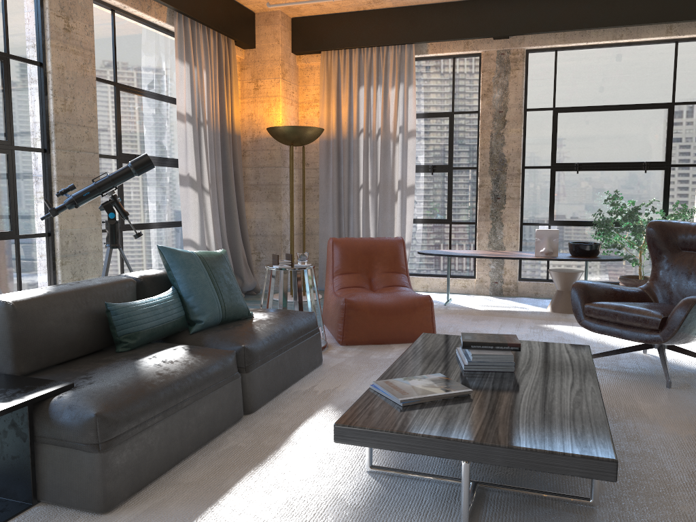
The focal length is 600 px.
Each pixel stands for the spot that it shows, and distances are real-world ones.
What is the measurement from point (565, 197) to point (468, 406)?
16.1 feet

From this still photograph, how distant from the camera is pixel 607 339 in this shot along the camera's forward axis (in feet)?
15.3

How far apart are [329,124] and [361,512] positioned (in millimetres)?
5645

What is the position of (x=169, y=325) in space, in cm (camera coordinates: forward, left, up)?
(304, 90, -33)

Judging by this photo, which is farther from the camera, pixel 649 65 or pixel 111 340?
pixel 649 65

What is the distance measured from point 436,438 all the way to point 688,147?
5.54m

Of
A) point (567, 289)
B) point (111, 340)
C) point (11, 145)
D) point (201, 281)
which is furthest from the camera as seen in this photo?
point (567, 289)

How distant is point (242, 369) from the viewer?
300cm

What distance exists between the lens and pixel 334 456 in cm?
253

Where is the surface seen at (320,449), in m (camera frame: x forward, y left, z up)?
(2.59, 0.12, -0.81)

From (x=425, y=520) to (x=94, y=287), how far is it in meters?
1.82

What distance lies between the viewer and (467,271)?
7.00m

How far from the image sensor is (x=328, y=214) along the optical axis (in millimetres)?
7217

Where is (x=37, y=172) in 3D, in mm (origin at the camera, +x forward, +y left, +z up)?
(4424, 2282, 646)

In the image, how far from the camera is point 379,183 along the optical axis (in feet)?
22.6

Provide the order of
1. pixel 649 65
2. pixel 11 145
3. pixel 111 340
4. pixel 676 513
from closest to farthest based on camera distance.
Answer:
pixel 676 513 → pixel 111 340 → pixel 11 145 → pixel 649 65

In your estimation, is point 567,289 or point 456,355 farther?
point 567,289

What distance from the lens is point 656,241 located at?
4.17m

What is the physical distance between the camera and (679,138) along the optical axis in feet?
20.2

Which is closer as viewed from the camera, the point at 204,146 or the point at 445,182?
the point at 204,146

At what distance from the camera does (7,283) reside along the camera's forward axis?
422 centimetres

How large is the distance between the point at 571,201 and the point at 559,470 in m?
5.20

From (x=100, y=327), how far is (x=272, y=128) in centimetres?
384
